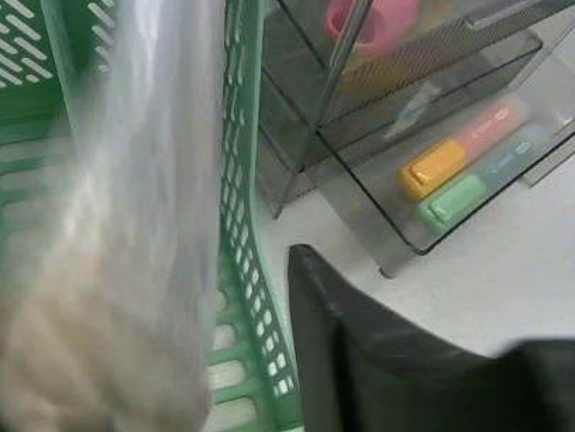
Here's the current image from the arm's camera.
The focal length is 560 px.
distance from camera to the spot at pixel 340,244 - 41 cm
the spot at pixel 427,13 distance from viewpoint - 31 cm
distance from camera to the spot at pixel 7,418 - 7 cm
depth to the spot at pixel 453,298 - 41 cm
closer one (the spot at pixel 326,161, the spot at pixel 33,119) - the spot at pixel 326,161
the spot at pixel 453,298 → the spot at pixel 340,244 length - 9 cm
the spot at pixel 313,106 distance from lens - 29 cm
